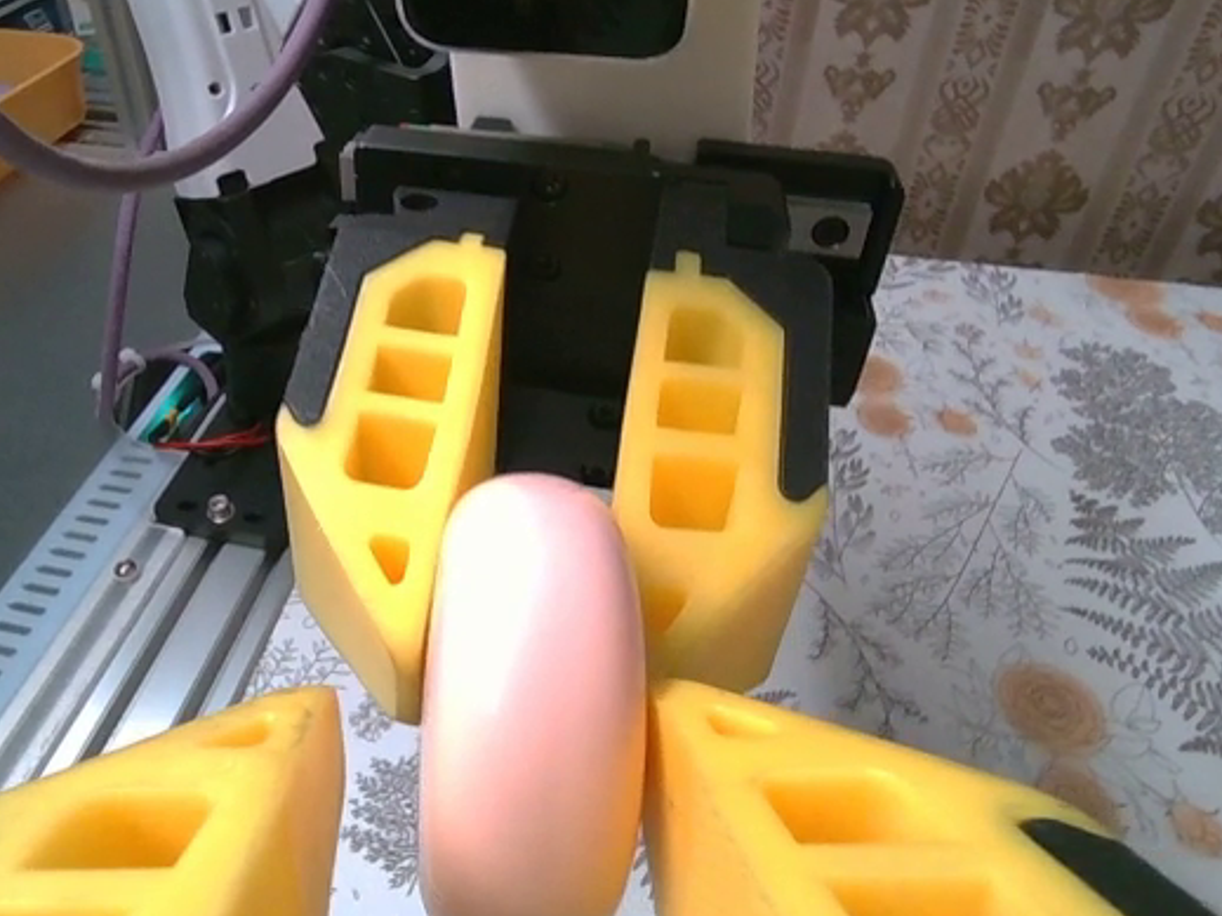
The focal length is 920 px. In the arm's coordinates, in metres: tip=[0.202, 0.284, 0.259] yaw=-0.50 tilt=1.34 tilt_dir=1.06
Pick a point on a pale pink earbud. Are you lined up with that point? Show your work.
Pale pink earbud: at (530, 790)
Spot straight below the gripper: (489, 726)
Offset right in the image ≈ 0.002 m
Offset up in the image ≈ -0.012 m
Image right, in the arm's axes = (cos(yaw), sin(yaw)) = (cos(-0.50), sin(-0.50)) = (0.878, -0.479)
Image up, in the arm's axes = (-sin(yaw), cos(yaw)) = (0.479, 0.878)
Move = offset right · image right + offset up · image up = 0.002 · (0.878, -0.479) + (-0.012) · (0.479, 0.878) = (-0.004, -0.011) m
Goal = tip + move = (0.202, 0.284) + (-0.004, -0.011) = (0.198, 0.273) m
Distance to move = √((-0.004)² + (-0.011)²) = 0.012 m
Lined up (within 0.02 m)? 0.012 < 0.02, so yes
